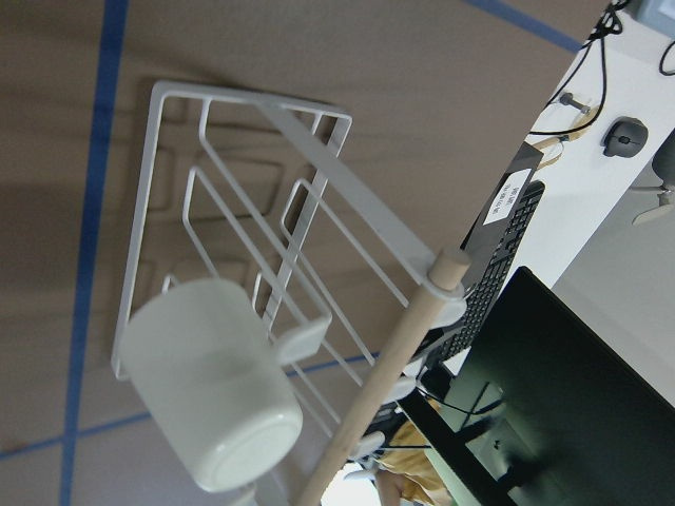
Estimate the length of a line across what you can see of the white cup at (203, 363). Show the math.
Actual span ~ 10.4 cm
Endpoints: (164, 294), (265, 473)
Apparent span = sqrt((265 - 164)**2 + (473 - 294)**2) = 206 px
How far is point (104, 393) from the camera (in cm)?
39.6
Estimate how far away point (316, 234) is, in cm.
41.5
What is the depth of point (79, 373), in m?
0.367
